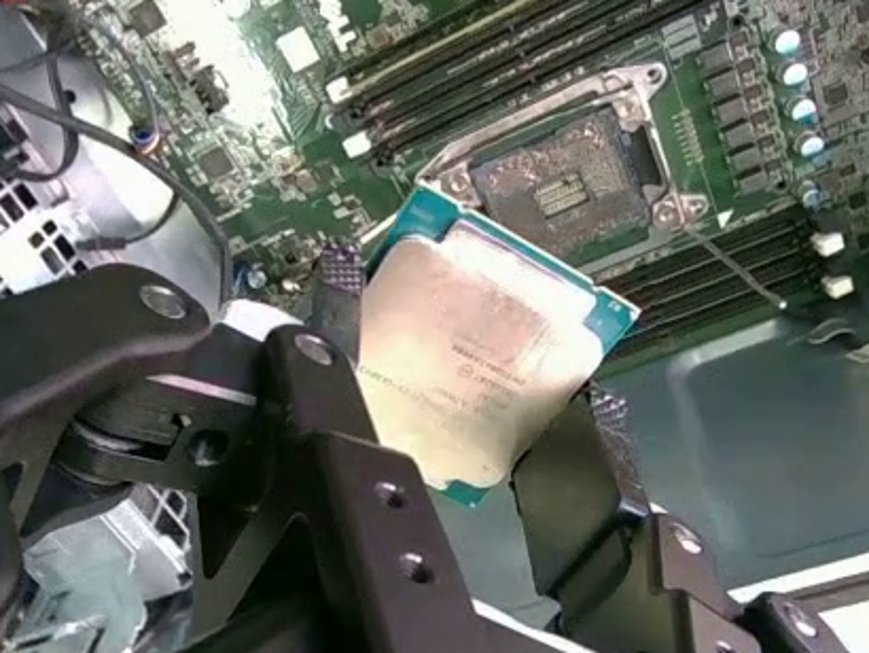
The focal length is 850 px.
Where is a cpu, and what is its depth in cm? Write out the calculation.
Pixel: (492, 346)
Edges: (363, 292), (557, 410)
Span in the image = sqrt((557 - 363)^2 + (410 - 292)^2) = 227 px
True span: about 4.1 cm
Distance = focal length * true span / span in the image = 850 * 4.1 / 227 = 15.4 cm
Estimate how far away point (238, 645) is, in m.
0.070
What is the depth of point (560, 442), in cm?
15.0
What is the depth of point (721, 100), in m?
0.312
